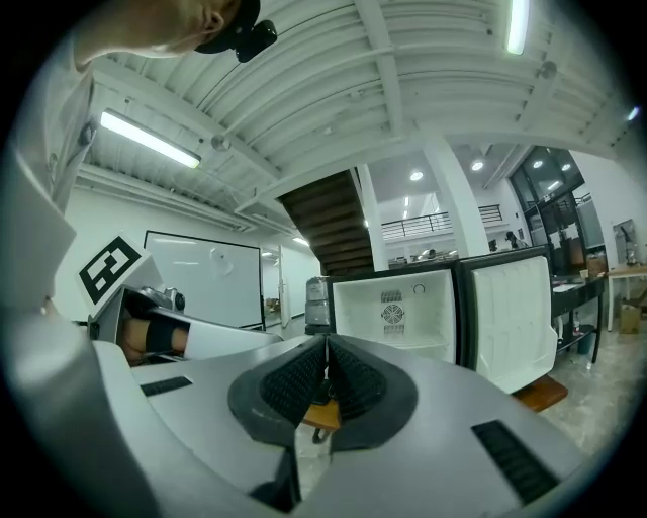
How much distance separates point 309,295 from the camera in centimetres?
258.2

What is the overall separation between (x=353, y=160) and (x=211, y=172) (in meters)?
1.924

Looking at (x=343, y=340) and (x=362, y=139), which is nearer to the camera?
(x=343, y=340)

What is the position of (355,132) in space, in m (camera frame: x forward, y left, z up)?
(1.457, -0.343, 1.450)

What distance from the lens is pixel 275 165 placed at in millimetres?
1866

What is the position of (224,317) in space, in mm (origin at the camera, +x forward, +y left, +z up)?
(1227, 940, -557)

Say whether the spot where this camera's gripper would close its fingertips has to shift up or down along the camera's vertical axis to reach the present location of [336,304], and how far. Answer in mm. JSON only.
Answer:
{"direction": "down", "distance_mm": 99}

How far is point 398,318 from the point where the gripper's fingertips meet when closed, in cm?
58.2

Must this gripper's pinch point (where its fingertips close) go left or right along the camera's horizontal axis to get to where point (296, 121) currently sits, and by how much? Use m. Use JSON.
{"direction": "left", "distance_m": 0.295}

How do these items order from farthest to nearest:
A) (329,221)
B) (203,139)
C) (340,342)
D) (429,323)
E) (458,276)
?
(329,221)
(203,139)
(429,323)
(458,276)
(340,342)

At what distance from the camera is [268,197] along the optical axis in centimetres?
216.8

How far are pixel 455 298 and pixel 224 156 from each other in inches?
95.43

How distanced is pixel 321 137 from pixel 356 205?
114.8cm

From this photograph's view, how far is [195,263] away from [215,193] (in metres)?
1.705

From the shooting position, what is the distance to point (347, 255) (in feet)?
9.611

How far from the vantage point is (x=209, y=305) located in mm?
1141

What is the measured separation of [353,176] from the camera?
82.44 inches

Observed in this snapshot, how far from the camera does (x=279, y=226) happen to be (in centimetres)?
308.4

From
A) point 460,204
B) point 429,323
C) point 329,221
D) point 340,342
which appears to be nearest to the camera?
point 340,342

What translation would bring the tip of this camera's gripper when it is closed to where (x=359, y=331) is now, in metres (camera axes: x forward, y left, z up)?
(0.518, -0.155, -0.270)

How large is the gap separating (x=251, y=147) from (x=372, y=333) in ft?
7.076

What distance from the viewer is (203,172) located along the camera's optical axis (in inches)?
63.65

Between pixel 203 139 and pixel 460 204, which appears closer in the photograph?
pixel 460 204

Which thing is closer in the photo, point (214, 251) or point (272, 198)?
point (214, 251)

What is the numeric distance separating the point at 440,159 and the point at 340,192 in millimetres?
1410

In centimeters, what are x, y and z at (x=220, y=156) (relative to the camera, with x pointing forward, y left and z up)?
(148.6, 131.0, 127.0)

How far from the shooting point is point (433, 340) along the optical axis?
45.4cm
